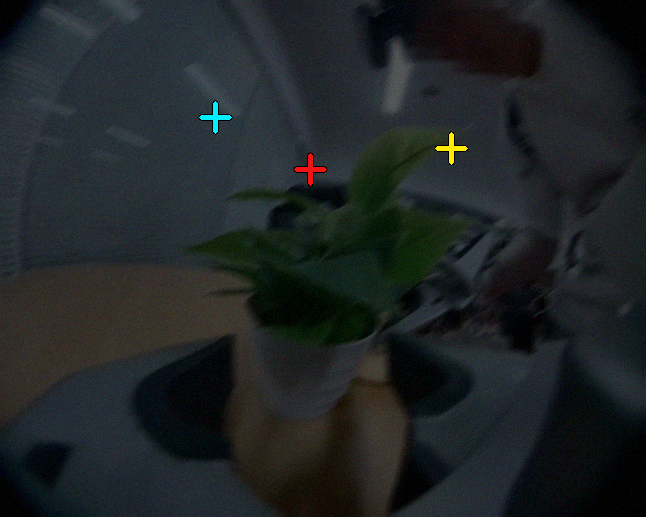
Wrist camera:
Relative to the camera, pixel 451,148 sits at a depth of 2.46 m.
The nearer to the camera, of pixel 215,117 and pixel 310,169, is pixel 215,117.
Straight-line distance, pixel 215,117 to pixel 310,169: 2.47 m.
